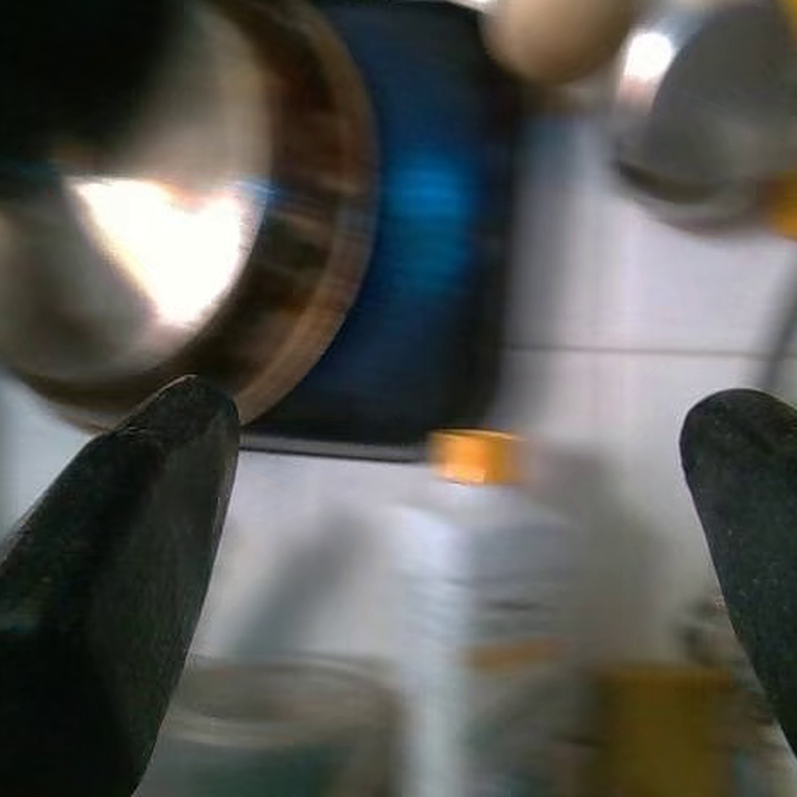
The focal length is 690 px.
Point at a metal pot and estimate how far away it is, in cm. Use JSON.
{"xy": [191, 242], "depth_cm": 33.4}
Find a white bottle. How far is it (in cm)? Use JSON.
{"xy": [482, 554], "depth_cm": 31.4}
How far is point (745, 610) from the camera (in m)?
0.083
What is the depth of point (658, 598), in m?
0.407
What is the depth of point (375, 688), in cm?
36.6
